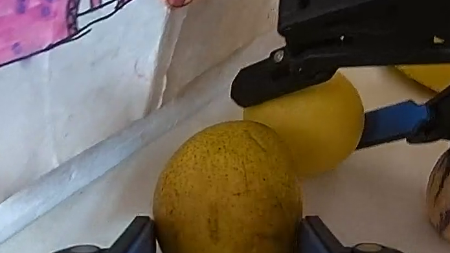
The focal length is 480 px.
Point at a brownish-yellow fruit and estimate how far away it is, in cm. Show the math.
Position in the image: (226, 199)
Endpoints: (159, 243), (301, 199)
Apparent size = √((301 - 159)² + (243 - 199)²) = 149 px
True size ≈ 4.5 cm
Distance from the camera = focal length × true size / apparent size = 480 × 4.5 / 149 = 14.5 cm
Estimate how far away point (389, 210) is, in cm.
23.4
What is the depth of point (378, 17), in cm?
14.1
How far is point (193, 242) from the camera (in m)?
0.131
